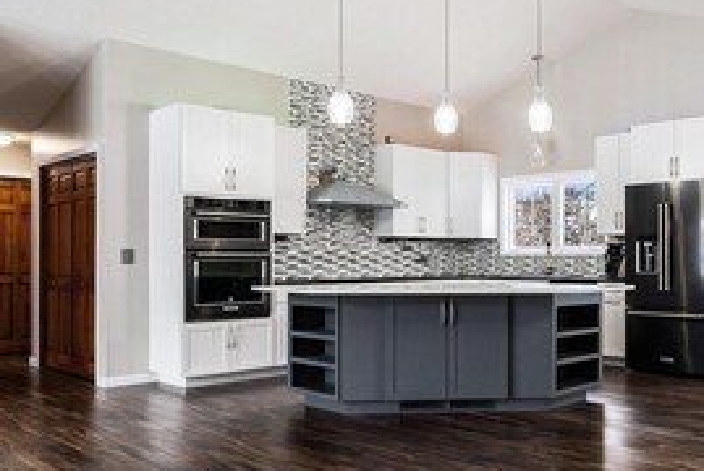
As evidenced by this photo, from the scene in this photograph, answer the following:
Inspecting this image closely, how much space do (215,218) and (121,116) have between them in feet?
3.80

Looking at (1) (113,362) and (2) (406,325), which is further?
(1) (113,362)

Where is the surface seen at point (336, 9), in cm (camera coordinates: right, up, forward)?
(-7, 193, 697)

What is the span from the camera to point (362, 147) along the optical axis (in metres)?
8.45

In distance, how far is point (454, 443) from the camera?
14.6ft

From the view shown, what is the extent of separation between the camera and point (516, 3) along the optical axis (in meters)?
7.24

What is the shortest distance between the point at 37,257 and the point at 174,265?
2.62 m

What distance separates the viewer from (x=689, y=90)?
6.97 meters

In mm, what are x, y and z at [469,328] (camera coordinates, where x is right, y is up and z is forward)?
(809, -628, 5232)

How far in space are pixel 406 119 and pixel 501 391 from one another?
4.45m

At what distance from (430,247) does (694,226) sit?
11.0ft

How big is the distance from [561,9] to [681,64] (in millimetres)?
1294

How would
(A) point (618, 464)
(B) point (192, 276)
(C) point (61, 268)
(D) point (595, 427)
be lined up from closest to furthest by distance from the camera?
(A) point (618, 464), (D) point (595, 427), (B) point (192, 276), (C) point (61, 268)

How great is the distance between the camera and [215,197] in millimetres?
6948

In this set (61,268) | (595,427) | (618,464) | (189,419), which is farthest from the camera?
(61,268)

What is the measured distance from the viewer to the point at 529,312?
17.0ft

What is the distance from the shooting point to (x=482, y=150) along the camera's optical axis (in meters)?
9.07

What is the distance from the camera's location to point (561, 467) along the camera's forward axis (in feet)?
12.6

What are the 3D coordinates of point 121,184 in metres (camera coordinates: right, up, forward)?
(-1.80, 0.42, 7.18)

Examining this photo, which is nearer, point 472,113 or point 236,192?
point 236,192

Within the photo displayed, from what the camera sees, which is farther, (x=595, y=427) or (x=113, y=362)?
(x=113, y=362)

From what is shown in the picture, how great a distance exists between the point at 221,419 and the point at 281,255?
2.40 m

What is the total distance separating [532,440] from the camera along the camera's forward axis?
441cm
